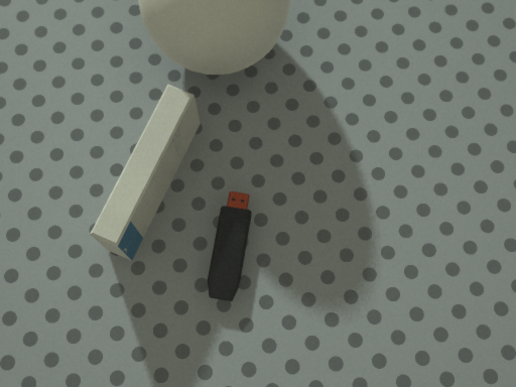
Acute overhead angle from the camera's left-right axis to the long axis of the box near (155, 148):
67 deg
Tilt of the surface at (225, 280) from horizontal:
3 deg
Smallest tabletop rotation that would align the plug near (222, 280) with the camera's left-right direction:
81 deg
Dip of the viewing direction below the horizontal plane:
74 deg
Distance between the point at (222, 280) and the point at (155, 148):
5.6 cm
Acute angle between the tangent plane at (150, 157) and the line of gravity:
90 deg
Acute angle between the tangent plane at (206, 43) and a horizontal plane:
67 deg
